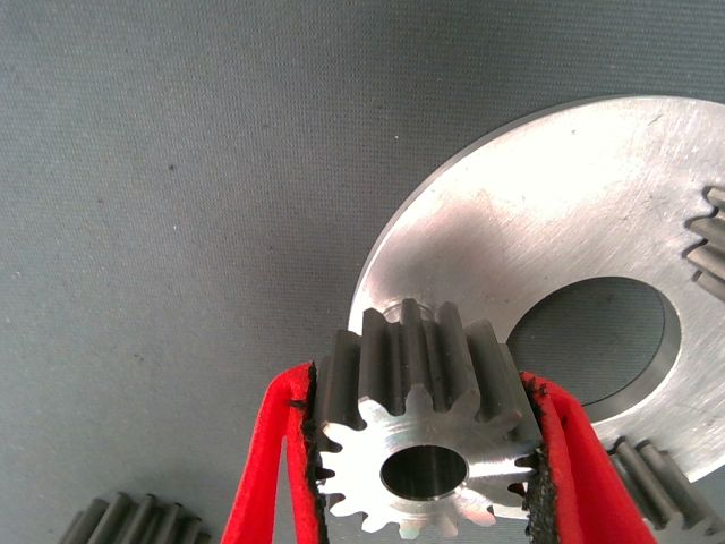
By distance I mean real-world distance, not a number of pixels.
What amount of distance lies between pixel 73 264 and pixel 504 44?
0.390 feet

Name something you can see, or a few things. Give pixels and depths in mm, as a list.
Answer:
- disc [545, 214]: 107 mm
- smaller gear [420, 435]: 75 mm

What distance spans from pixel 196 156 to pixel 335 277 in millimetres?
45

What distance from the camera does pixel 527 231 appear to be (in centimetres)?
10.9

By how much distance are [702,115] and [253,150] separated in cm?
10.2

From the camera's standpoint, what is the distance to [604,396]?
0.454 ft

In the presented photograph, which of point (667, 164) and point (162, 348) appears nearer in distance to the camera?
point (667, 164)

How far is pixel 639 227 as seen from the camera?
108mm

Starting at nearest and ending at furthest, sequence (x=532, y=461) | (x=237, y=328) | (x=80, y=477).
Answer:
(x=532, y=461), (x=237, y=328), (x=80, y=477)

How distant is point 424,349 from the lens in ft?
0.27

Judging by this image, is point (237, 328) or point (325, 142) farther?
point (237, 328)

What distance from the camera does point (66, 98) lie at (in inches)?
3.84

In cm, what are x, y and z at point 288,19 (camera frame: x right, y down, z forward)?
(-1.7, -5.5, 9.3)

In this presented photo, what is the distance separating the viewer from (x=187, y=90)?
0.10 m

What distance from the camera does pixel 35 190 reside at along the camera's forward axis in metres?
0.11

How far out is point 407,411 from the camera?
0.07 meters

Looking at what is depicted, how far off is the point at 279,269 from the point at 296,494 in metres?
0.06

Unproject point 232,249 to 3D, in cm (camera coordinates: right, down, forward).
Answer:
(-3.5, -0.7, 11.4)
